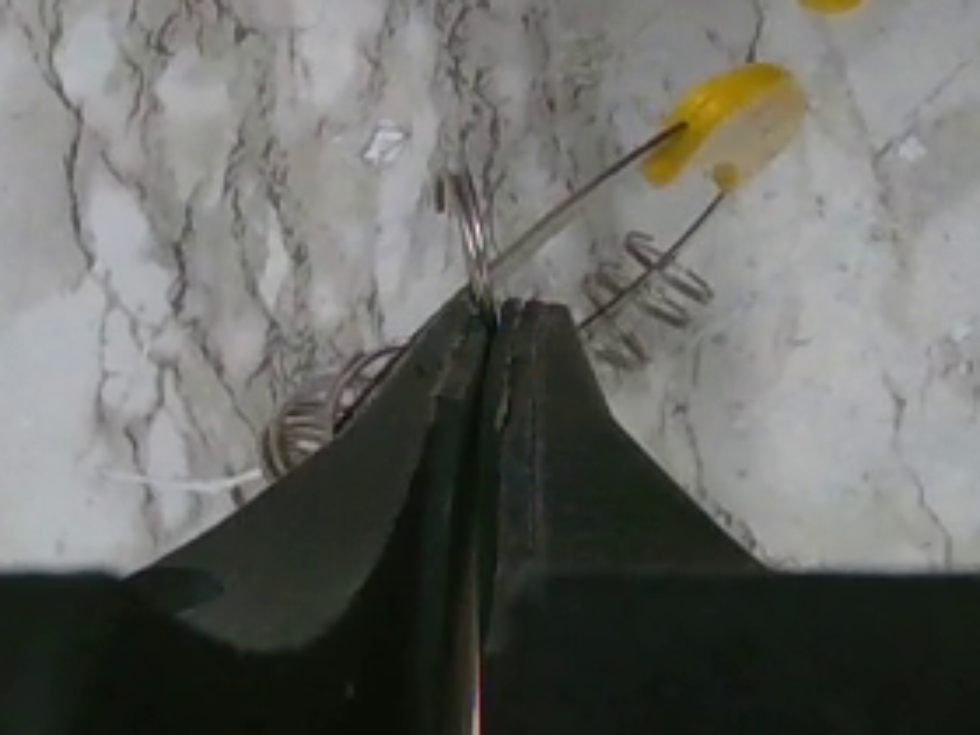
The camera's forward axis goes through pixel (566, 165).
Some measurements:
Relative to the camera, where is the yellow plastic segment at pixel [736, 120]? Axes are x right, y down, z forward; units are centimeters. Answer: (4.0, -1.1, 32.0)
